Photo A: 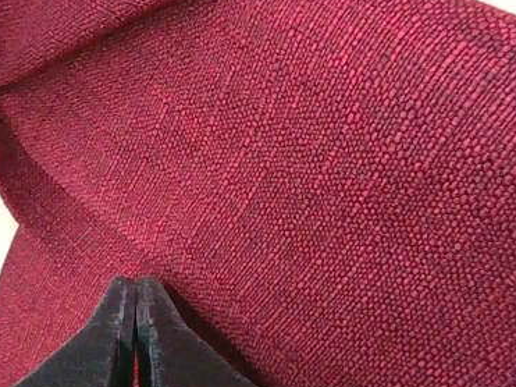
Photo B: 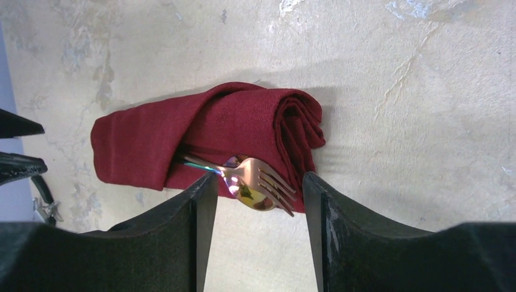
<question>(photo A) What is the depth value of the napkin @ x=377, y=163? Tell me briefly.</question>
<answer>I'd estimate 0.106 m.</answer>
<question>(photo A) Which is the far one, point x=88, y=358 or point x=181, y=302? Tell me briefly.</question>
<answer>It would be point x=181, y=302.</answer>
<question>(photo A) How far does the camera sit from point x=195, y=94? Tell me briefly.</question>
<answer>Roughly 0.129 m from the viewpoint.</answer>
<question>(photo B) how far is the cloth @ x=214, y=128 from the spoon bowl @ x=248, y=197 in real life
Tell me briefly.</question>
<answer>I get 0.060 m.</answer>
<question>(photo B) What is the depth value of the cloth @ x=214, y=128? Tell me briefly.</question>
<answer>0.206 m, roughly.</answer>
